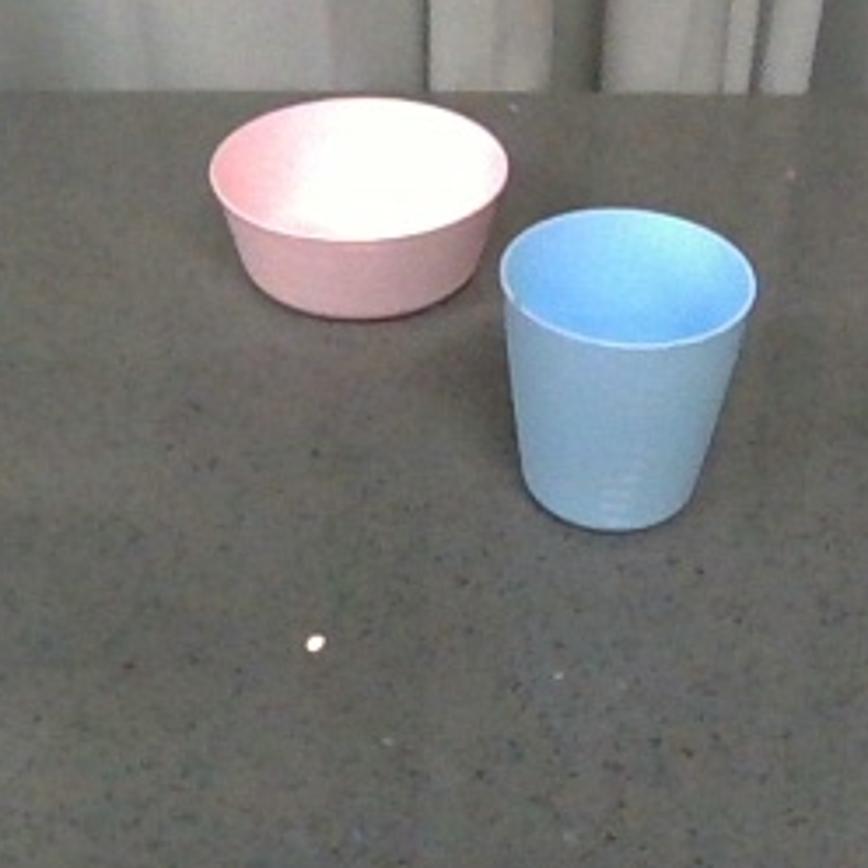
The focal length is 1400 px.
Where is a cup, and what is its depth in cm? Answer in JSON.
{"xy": [624, 302], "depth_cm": 46.2}
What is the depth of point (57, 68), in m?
0.751
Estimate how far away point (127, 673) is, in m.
0.397
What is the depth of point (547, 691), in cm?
39.1
